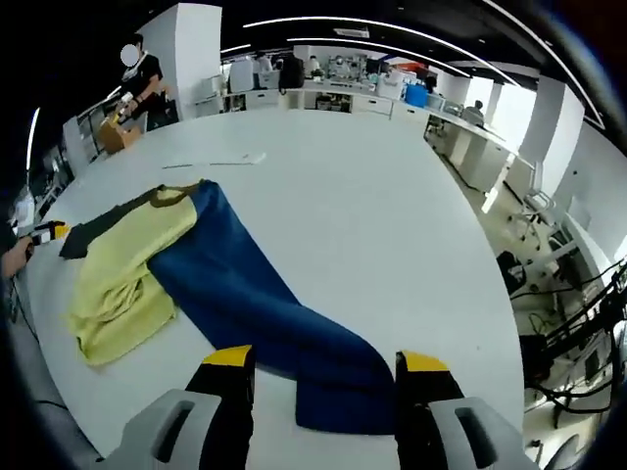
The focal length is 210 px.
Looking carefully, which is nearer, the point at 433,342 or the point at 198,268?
the point at 433,342

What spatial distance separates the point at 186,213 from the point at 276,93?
217.1cm

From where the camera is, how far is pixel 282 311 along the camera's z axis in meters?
0.167

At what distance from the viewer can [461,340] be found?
0.523ft

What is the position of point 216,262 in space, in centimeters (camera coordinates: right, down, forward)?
(-11.7, 1.0, 20.8)

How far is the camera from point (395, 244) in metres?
0.242

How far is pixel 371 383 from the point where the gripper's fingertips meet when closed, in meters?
0.053

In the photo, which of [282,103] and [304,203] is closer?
[304,203]

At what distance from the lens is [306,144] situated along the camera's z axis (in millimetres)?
450

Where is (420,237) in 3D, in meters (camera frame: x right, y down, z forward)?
(0.131, -0.021, 0.254)

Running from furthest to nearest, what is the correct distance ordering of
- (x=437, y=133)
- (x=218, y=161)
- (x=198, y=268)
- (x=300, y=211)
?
(x=437, y=133) > (x=218, y=161) > (x=300, y=211) > (x=198, y=268)

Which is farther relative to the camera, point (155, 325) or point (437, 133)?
point (437, 133)

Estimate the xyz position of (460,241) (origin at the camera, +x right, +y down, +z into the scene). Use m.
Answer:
(0.205, -0.018, 0.256)

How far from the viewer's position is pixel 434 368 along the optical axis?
0.075 metres

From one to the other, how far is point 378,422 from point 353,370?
0.050 meters

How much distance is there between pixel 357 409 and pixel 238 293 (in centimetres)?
14.3

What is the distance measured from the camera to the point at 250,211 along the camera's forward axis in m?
0.280

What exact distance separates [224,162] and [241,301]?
0.355 metres

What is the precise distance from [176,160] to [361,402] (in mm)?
627

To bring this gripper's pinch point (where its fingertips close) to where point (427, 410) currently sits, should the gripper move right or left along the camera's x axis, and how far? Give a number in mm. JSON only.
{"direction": "right", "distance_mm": 25}

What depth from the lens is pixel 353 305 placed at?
185 mm

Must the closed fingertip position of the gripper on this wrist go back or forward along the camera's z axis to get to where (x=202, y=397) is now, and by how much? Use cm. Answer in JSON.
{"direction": "back", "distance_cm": 7.3}

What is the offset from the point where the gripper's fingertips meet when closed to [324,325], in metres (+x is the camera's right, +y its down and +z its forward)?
(-0.009, 0.003, 0.032)

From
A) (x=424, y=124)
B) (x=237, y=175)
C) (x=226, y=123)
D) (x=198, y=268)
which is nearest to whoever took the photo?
(x=198, y=268)

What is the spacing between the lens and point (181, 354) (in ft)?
0.458

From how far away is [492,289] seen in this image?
19.8 centimetres

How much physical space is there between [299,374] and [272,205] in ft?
0.749
